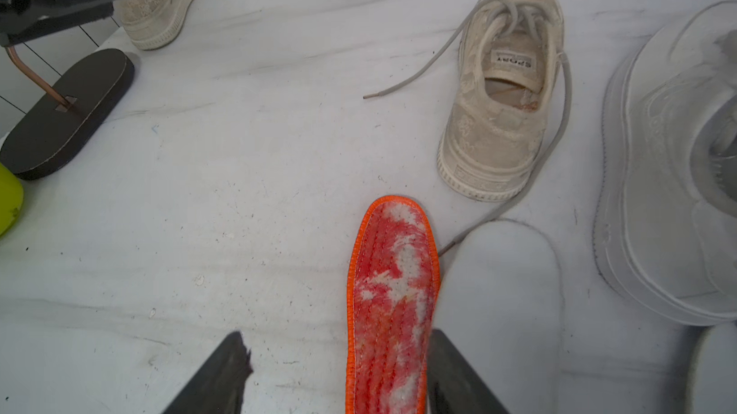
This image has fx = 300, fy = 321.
Input: My fingers vs the plain white insole located at (502, 303): how far apart, left to right? Use a full sentence.
Output: In the left-right direction, the plain white insole located at (502, 303) is displaced from the claw by 0.129m to the right.
Input: How much further along its pointing direction must the tool tip go to reach the level of the plain white insole located at (502, 303)? Use a full sentence.
Output: The approach-axis offset between the TCP and the plain white insole located at (502, 303) is 0.106m.
